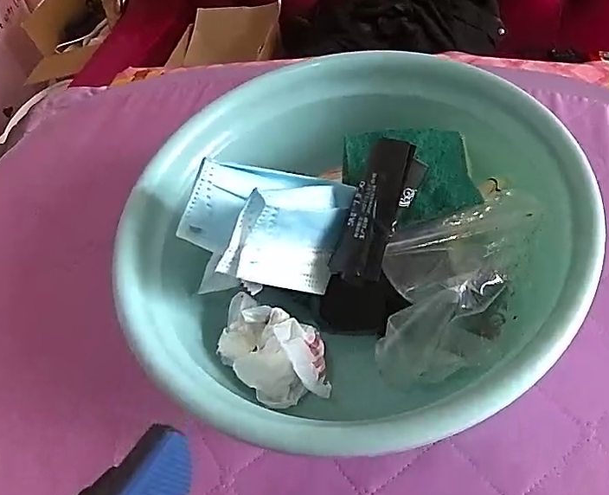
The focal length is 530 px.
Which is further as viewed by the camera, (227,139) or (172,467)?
(227,139)

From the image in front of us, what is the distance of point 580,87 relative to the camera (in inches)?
16.83

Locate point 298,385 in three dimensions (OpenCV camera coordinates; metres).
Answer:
(-0.005, 0.077, 0.293)

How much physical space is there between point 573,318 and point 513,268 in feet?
0.179

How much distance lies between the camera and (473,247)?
268mm

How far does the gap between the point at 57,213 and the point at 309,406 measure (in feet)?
1.001

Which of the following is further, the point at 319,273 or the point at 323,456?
the point at 319,273

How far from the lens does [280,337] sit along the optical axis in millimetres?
279

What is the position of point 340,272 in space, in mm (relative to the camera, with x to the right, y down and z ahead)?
(19, 13, 284)

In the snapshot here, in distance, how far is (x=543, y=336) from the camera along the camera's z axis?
213 mm

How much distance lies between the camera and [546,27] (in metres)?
0.984

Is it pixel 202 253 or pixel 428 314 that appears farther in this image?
pixel 202 253

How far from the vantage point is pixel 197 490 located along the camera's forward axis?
297 mm

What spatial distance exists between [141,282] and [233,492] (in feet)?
0.437

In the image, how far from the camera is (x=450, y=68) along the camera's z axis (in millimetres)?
332

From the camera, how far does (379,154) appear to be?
0.274 m

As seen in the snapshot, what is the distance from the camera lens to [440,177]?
0.298 metres

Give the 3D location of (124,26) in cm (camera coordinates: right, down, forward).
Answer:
(-42.3, -48.8, 107.6)

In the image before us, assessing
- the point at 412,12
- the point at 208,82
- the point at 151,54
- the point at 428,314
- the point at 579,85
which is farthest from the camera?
the point at 151,54

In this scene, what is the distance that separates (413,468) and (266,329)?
0.115 m

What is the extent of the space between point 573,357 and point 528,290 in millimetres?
67

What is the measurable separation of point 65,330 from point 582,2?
3.630ft

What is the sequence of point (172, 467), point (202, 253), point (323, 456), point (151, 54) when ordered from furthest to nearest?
point (151, 54), point (202, 253), point (323, 456), point (172, 467)
